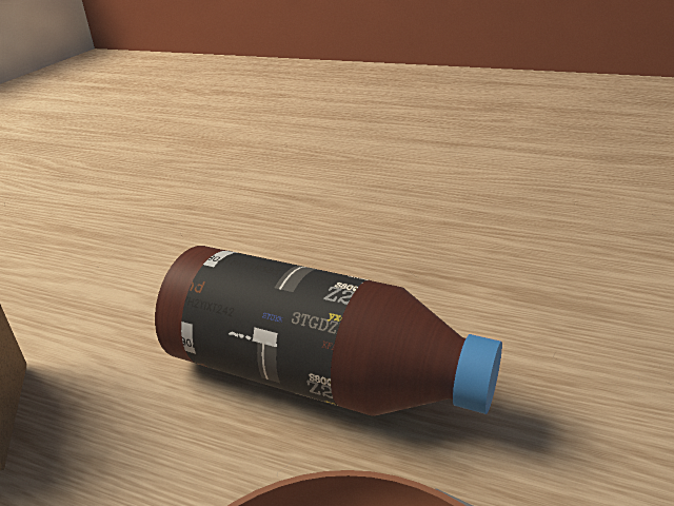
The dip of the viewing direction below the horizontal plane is 32°.
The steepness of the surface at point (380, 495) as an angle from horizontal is 69°.
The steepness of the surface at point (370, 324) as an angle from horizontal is 30°.
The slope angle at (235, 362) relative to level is 85°.
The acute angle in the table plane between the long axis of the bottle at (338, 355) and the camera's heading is 64°.
